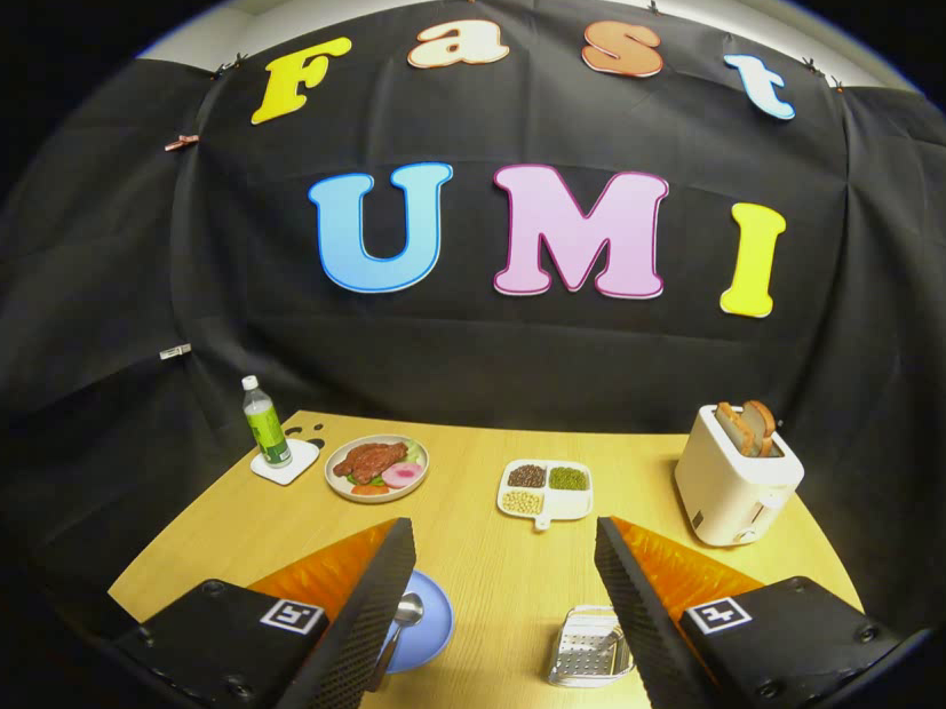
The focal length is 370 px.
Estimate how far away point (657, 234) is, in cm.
68.4
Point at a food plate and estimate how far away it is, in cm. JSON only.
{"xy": [376, 468], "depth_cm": 64.5}
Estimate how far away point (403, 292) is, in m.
0.754
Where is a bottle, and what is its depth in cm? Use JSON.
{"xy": [265, 420], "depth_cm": 60.6}
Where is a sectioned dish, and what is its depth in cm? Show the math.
Location: (547, 491)
Opposite edges: (497, 495), (593, 495)
Size in pixels = 593 - 497 = 96 px
Physical size: about 16.1 cm
Depth = focal length * physical size / size in pixels = 370 * 16.1 / 96 = 62.1 cm
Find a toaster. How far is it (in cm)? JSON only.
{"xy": [736, 479], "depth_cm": 40.5}
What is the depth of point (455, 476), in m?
0.670
